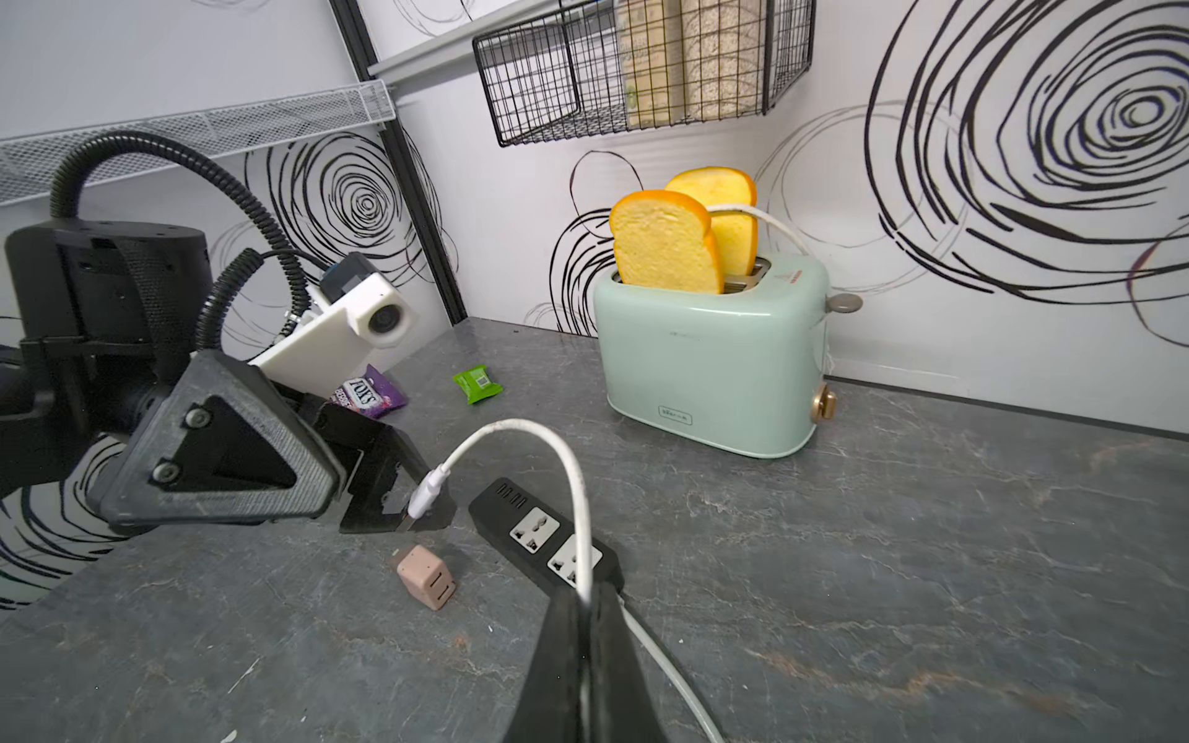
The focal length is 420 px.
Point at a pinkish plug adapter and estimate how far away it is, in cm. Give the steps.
Position in the image: (425, 577)
Edge pixels: (408, 591), (440, 558)
Size in pixels = √((440 - 408)² + (591 - 558)²) = 46 px
Physical size ≈ 3.6 cm
Depth = focal length × physical size / size in pixels = 420 × 3.6 / 46 = 32.9 cm
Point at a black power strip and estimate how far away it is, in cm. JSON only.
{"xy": [546, 540], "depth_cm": 35.7}
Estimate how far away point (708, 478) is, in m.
0.41
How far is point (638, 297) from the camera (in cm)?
40.0
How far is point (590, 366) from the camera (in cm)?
62.6
